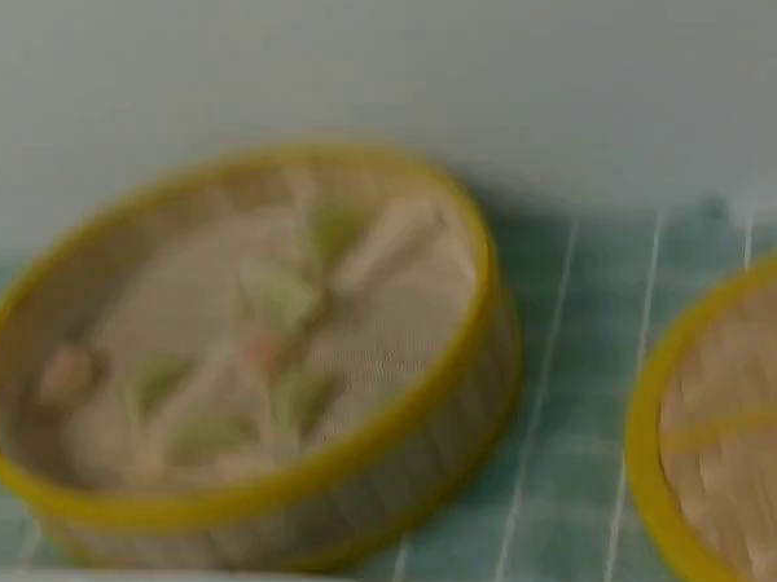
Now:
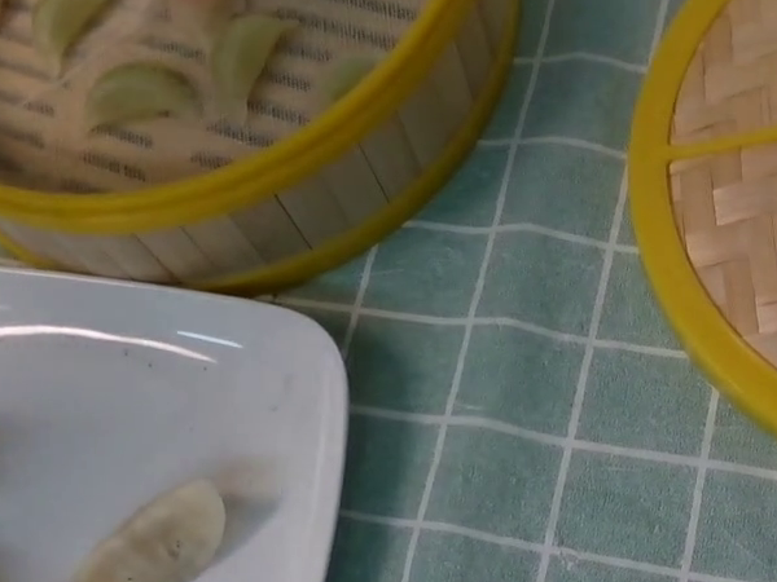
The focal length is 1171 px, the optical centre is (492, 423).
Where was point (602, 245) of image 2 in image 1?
[609, 518]
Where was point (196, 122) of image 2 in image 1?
[255, 453]
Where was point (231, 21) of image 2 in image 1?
[286, 377]
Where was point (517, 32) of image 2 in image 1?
[526, 370]
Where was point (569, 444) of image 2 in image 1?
out of view
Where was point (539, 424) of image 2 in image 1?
out of view
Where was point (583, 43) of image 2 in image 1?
[577, 381]
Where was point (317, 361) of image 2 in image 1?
out of view
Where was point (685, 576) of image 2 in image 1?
out of view
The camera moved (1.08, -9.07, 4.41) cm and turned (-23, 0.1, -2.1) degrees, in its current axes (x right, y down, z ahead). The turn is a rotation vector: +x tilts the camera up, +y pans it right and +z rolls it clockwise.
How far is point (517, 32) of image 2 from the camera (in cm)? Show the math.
Match in image 1: (526, 370)
Lens distortion: small
With the camera's turn undone = (526, 370) rotated by (23, -0.1, 2.1) degrees = (539, -136)
Shift in y = -136 − 32 = -168 px
Pixels from centre = -136 − 423 = -559 px
Depth = (focal length × move down − pixels from centre × move ahead) ÷ shift = (1171 × (-9.07) − (-559) × 4.41) ÷ (-168) = (-10620.97 − (-2465.19)) ÷ (-168) = -8155.78 ÷ (-168) = 48.5 cm
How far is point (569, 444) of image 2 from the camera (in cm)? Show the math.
Match in image 1: out of view, so can't triangulate
Depth ≈ 42.0 cm
